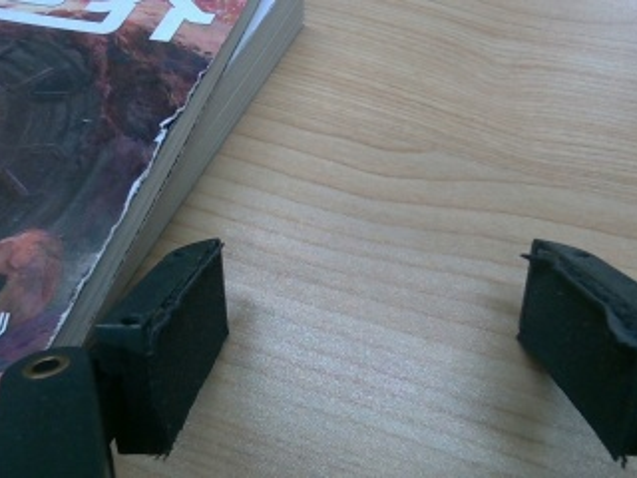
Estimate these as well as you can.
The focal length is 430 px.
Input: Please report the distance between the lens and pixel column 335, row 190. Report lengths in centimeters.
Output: 12.4 centimeters
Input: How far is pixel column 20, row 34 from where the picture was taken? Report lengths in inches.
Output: 4.9 inches
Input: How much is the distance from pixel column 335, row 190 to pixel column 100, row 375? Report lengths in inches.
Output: 3.1 inches
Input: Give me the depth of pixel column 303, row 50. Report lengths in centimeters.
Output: 15.4 centimeters
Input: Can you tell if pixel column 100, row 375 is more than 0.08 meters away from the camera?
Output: Nope
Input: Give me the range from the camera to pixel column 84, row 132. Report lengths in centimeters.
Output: 10.3 centimeters
